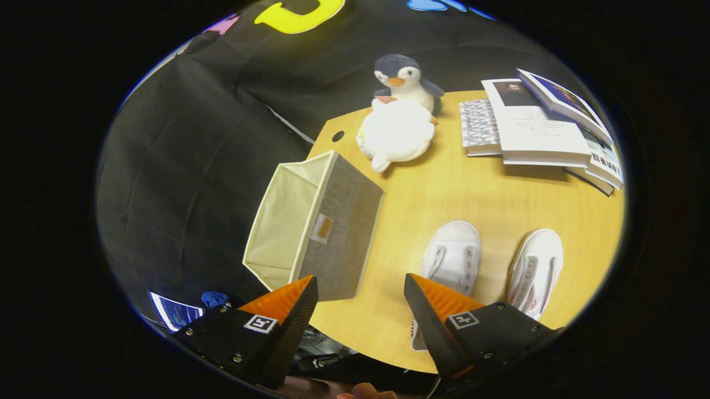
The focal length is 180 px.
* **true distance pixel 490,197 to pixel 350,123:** 563 millimeters
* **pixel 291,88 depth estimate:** 632 millimeters
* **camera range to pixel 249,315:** 66 millimeters
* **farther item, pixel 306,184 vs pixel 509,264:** pixel 306,184
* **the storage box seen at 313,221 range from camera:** 235 millimeters
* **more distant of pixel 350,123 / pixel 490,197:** pixel 350,123
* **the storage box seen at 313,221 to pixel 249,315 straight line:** 175 millimeters
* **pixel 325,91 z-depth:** 613 millimeters
